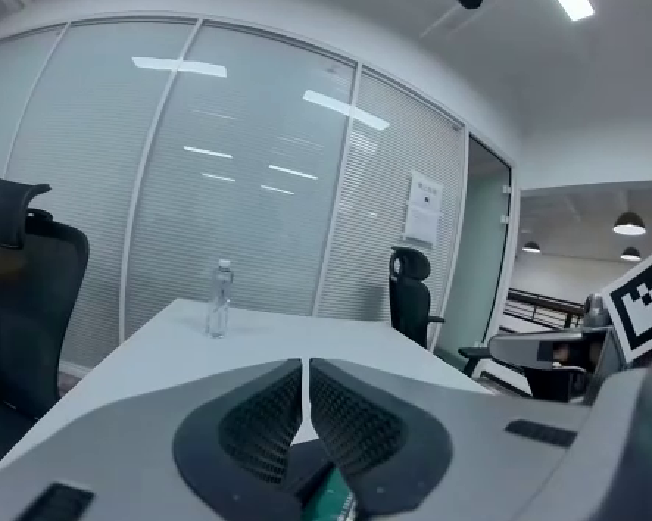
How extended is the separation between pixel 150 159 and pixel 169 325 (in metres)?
0.898

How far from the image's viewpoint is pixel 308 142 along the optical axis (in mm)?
1160

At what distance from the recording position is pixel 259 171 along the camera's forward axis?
3.561 ft

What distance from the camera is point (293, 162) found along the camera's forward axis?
1.144 metres

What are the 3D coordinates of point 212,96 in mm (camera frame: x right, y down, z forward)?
(-599, -904, 938)

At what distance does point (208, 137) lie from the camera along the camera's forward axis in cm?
96.5

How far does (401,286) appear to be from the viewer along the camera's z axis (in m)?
1.117

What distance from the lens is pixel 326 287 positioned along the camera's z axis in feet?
4.243

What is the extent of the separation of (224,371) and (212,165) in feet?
3.267

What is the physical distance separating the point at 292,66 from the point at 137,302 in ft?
5.360

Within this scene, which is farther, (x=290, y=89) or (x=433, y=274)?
(x=433, y=274)

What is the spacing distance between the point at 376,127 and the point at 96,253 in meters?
1.818

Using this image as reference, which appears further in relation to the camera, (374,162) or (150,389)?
(374,162)

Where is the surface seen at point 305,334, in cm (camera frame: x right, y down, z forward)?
(-7.1, 26.8, 77.2)

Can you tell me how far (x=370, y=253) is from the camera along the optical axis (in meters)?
1.376

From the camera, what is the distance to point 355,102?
4.037ft

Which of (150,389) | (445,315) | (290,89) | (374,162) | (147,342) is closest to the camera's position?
(150,389)
